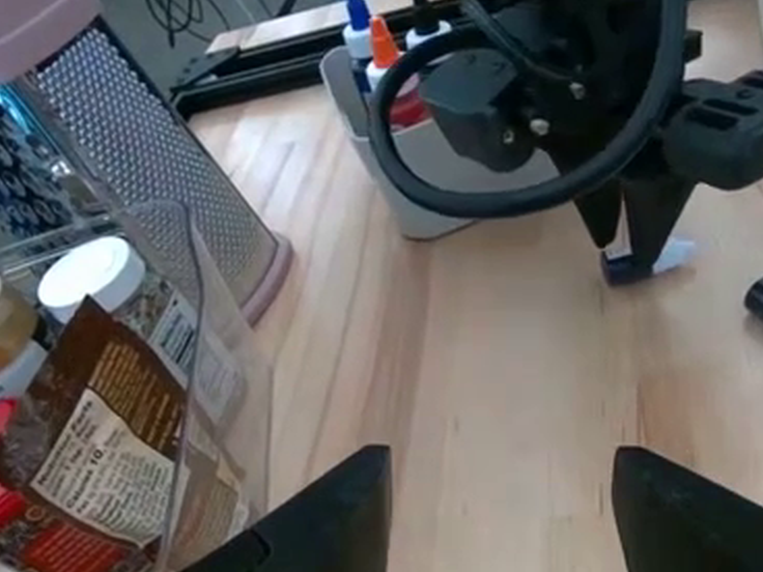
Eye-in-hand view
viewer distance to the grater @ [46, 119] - 12.2 in
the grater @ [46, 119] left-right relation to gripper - left
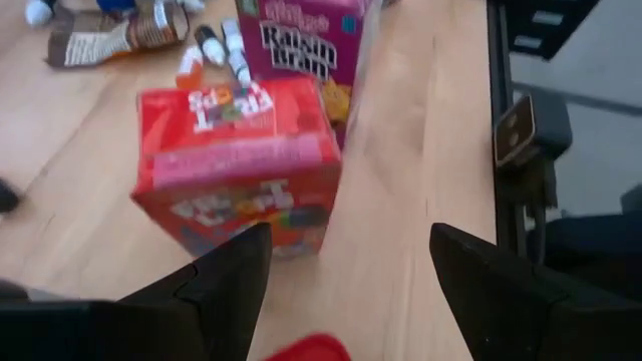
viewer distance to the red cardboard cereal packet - 4.2 in
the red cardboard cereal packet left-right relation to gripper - left
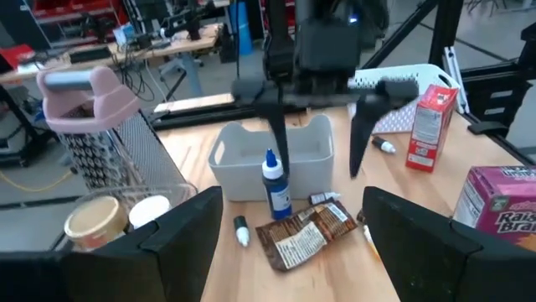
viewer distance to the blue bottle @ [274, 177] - 14.2 in
